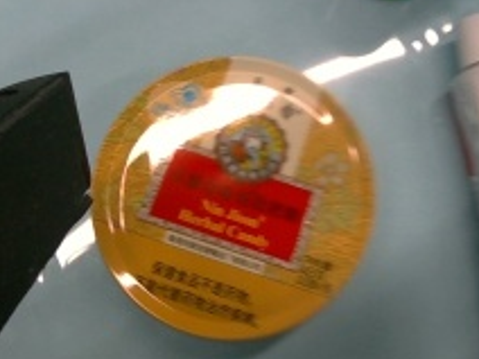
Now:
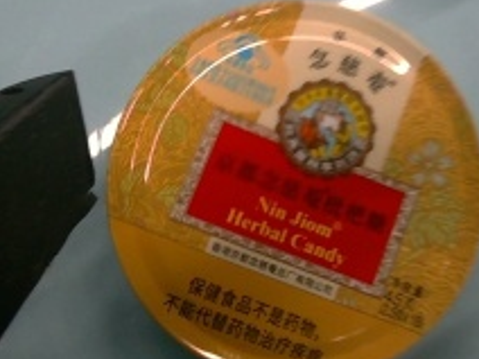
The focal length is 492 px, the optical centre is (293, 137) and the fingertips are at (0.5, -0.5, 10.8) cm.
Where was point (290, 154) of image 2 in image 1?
[225, 167]
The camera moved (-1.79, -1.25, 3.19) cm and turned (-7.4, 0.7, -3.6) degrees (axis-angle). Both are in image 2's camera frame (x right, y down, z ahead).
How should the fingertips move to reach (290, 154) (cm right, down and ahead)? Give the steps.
Match in image 1: (225, 167)
Lens distortion: small
Corrected for the turn = (225, 167) rotated by (7.4, -0.7, 3.6) degrees = (219, 99)
Parallax in x = 219 − 290 = -71 px
Pixels from centre = 219 − 293 = -74 px
Depth = (focal length × move right − pixels from centre × move ahead) / parallax = (492 × (-1.79) − (-74) × 3.19) / (-71) = (-880.68 − (-236.06)) / (-71) = -644.62 / (-71) = 9.1 cm
Right of the camera = (x − centre x) × depth / focal length = (290 − 293) × 9.1 / 492 = -0.1 cm
Down from the camera = (y − centre y) × depth / focal length = (154 − 137) × 9.1 / 492 = 0.3 cm
Offset = (right, down, depth) − fingertips = (-0.1, 0.3, 9.1) − (0.5, -0.5, 10.8) = (-0.6, 0.8, -1.7) cm
Between the fingers? yes
